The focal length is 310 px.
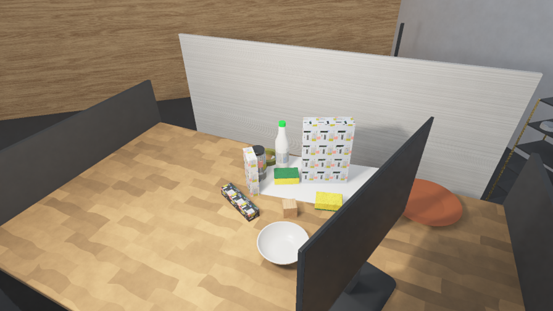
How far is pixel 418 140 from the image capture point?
0.752 meters

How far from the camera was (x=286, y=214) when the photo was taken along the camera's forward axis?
44.08 inches

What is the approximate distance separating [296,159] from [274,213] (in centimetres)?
35.4

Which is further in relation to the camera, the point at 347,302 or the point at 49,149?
the point at 49,149

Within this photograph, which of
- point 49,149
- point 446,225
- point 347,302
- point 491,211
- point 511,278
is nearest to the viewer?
point 347,302

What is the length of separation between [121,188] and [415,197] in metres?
1.206

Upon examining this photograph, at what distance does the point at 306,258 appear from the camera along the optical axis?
47.9 cm

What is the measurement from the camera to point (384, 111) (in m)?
1.491

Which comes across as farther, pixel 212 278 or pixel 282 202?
pixel 282 202

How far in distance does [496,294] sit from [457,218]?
0.277 m

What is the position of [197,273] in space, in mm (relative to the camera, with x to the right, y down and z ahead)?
(-247, 367, 952)

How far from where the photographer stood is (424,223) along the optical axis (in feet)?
3.513

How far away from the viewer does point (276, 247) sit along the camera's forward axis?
1020mm

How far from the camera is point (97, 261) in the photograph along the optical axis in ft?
3.251

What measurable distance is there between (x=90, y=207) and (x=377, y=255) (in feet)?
3.561

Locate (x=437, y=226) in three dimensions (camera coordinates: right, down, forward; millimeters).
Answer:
(561, 246, 1060)

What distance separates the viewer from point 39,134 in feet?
3.858
